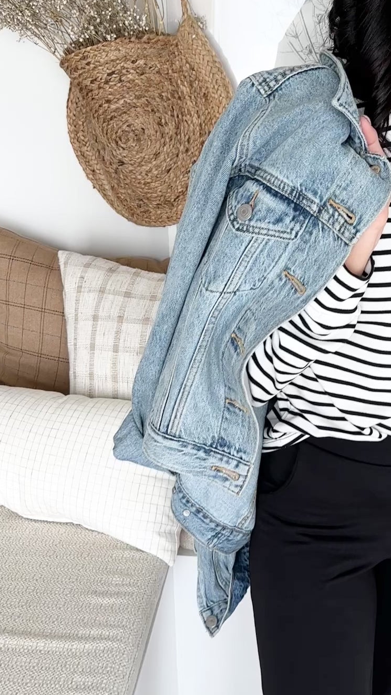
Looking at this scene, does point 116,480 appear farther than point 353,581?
Yes

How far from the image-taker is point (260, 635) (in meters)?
1.10

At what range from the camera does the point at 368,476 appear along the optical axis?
1015 millimetres

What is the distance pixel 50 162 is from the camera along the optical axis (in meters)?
1.91

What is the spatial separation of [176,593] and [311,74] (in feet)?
3.11

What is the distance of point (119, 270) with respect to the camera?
5.78 feet

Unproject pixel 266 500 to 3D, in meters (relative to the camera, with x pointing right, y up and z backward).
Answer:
(0.09, -0.19, -1.08)

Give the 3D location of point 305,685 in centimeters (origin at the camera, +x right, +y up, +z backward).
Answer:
(13, -40, -105)

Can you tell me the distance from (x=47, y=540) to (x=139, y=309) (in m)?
0.47

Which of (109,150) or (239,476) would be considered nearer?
(239,476)

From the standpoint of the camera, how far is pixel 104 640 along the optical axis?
1260mm

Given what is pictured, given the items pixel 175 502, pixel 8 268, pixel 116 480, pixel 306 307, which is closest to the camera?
pixel 306 307

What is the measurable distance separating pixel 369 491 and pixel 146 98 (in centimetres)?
94

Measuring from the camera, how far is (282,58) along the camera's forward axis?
167cm

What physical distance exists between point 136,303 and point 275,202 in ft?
2.77

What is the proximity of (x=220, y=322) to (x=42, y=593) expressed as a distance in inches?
25.6

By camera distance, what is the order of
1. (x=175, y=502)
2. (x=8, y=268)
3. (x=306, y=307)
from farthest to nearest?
(x=8, y=268), (x=175, y=502), (x=306, y=307)

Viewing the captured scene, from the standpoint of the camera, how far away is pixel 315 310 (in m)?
0.90

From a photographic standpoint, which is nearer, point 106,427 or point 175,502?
point 175,502

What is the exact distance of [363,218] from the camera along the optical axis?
0.87 metres

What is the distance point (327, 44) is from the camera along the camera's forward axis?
1603 millimetres

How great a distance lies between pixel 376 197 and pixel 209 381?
0.26 meters

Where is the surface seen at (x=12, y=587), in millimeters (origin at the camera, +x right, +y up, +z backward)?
(-281, -370, -1366)
